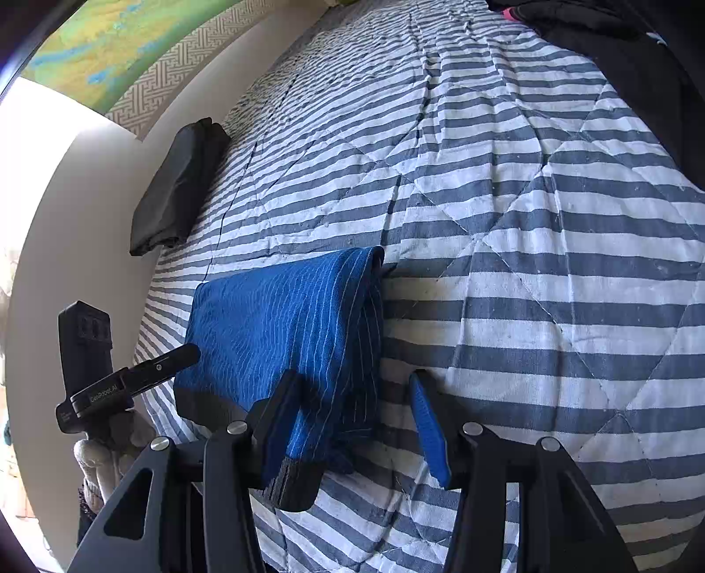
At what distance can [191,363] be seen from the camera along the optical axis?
0.645ft

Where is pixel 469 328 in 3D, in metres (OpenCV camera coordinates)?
(0.051, 0.010, 0.112)

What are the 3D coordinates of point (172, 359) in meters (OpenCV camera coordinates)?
(-0.151, 0.046, 0.187)

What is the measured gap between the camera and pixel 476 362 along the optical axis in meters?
0.106

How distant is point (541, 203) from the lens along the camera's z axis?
0.102 meters

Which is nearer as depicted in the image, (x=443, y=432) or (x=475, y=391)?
(x=443, y=432)

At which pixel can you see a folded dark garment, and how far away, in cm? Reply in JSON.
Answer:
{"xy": [176, 189], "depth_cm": 37.3}

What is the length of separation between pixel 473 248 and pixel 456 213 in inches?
0.93

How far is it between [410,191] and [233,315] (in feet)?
0.477

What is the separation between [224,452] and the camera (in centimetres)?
6.3

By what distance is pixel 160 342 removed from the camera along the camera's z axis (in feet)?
1.253

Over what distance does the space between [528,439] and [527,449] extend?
0.025m

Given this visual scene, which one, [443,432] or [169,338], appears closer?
[443,432]

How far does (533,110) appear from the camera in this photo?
109mm

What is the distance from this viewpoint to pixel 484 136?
0.422 ft

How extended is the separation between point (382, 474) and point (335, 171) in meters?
0.214

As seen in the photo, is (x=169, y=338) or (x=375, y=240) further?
(x=169, y=338)

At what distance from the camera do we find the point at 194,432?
237 mm
